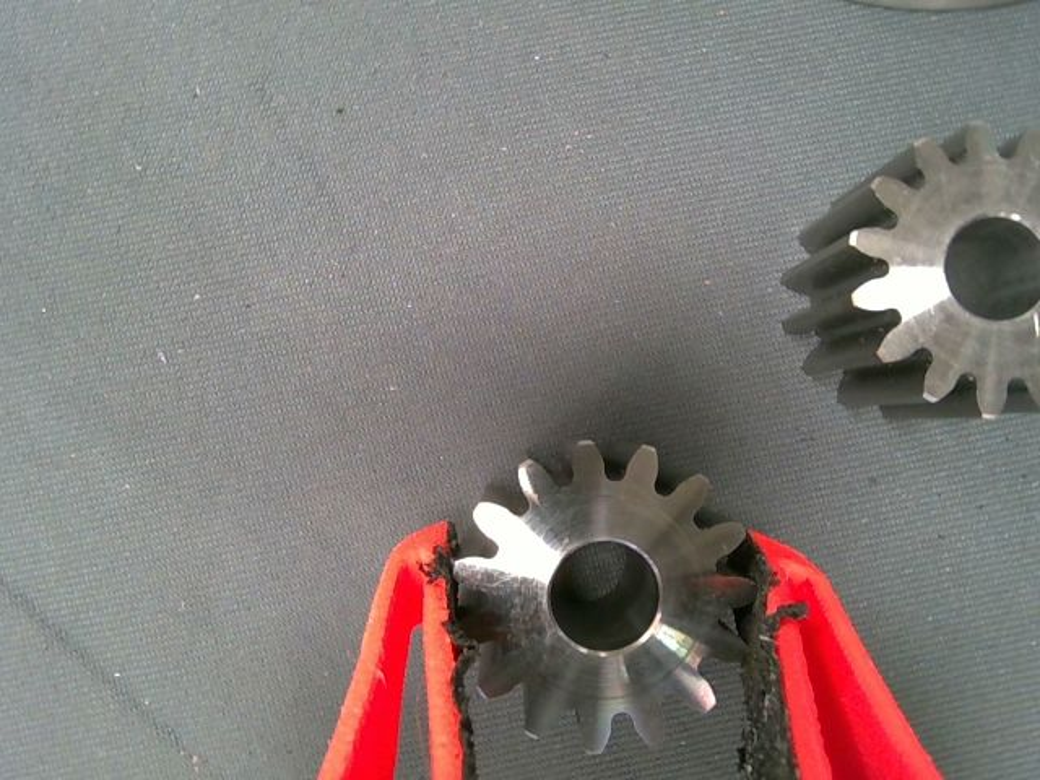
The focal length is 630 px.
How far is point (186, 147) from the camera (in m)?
0.113
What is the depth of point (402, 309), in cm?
11.2
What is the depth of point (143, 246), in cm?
11.2
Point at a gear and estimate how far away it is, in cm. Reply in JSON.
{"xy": [605, 600], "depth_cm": 8.9}
